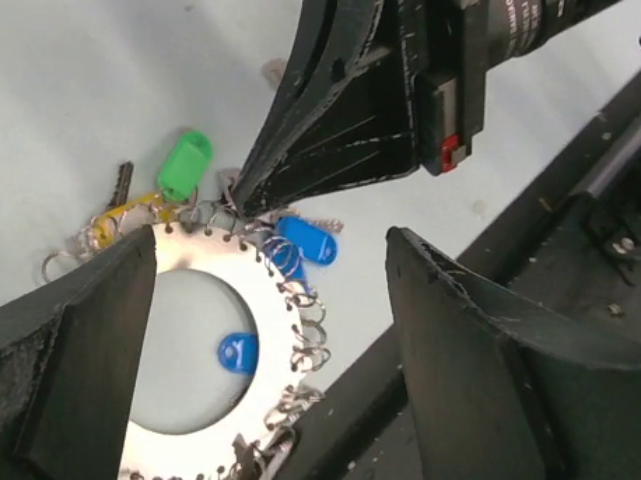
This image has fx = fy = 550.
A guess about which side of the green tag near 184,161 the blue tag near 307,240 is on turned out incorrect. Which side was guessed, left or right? left
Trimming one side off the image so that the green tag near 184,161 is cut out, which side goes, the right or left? left
